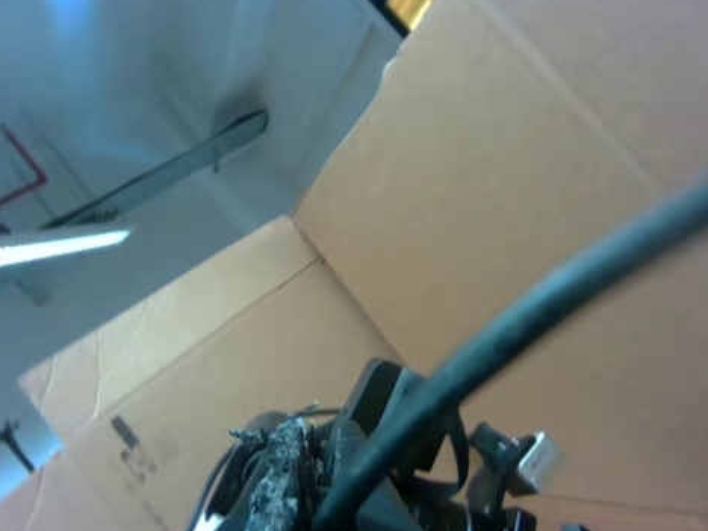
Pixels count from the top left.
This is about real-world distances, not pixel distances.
What's the length of the vector from the point at (200, 421) to the point at (315, 388)? Reply in plain English.

~261 millimetres

checking depth order, the point at (186, 200) or the point at (315, 388) nearer the camera? Reply in plain English.

Going with the point at (315, 388).

Of the point at (575, 362) and the point at (130, 109), which has the smaller depth? Reply in plain English.

The point at (575, 362), I think.

